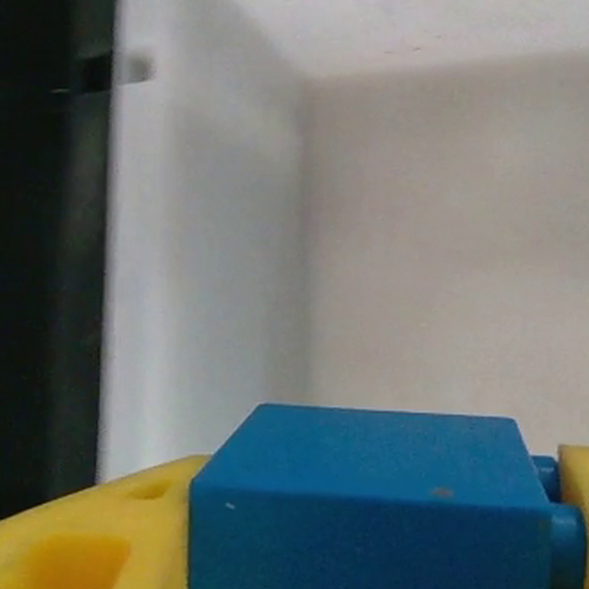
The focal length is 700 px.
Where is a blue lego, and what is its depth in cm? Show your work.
Pixel: (349, 527)
Edges: (191, 525), (582, 525)
Span in pixels = 582 − 191 = 391 px
Actual span ≈ 4.0 cm
Depth = focal length × actual span ÷ span in pixels = 700 × 4.0 ÷ 391 = 7.2 cm
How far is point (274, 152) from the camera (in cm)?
18.0
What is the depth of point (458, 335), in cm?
18.3
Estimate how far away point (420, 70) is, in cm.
19.3
